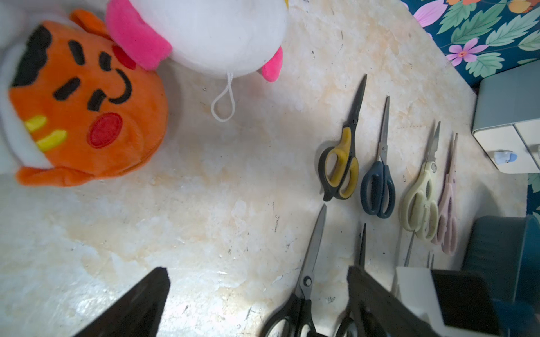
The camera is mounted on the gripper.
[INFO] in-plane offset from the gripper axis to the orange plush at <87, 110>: 8.9 centimetres left and 7.0 centimetres up
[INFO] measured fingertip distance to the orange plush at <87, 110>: 11.9 centimetres
